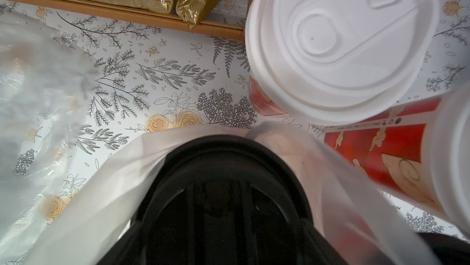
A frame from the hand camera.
Along the tool axis, the white-lidded cup located at x=344, y=13 sits beyond the tool tip by 1.7 inches.
Along the tool axis, the bagged cup located at x=429, y=149 sits beyond the tool tip by 1.1 inches.
To reach the bagged cup located at x=429, y=149, the hand has to go right.
The sideways and vertical offset from the gripper's axis to the white-lidded cup located at x=344, y=13 is 2.3 inches to the right and 3.3 inches up.
